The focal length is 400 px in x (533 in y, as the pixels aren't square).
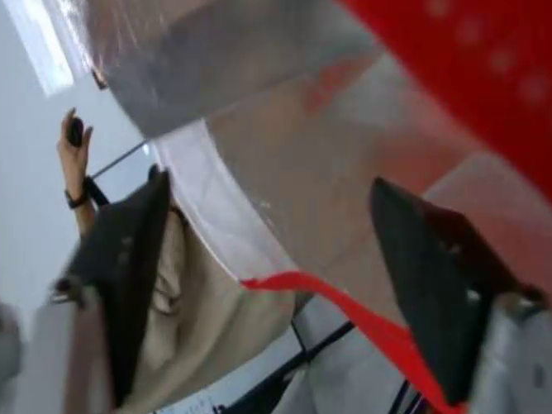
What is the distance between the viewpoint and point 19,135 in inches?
123.05

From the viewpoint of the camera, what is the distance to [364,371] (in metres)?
2.792

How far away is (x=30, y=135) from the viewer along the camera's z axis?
312.8 centimetres

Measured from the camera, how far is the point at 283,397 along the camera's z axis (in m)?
1.464

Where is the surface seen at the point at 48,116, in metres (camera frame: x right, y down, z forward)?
(-1.885, -0.568, 3.165)

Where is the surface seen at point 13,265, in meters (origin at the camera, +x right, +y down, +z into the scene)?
(-2.020, 0.339, 2.914)

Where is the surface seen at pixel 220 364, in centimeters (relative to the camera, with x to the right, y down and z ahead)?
(-13.5, 28.5, 96.3)

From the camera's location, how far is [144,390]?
890 millimetres

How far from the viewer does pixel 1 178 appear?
305.0cm

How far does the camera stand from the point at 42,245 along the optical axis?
294.7 cm

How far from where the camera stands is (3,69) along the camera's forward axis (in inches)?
127.73

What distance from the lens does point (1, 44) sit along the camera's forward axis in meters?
3.285

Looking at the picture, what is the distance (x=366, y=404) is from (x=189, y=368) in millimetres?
2116

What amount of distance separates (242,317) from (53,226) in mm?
2635

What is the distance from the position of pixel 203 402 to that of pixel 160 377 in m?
1.564

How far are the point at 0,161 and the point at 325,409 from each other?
290.1cm
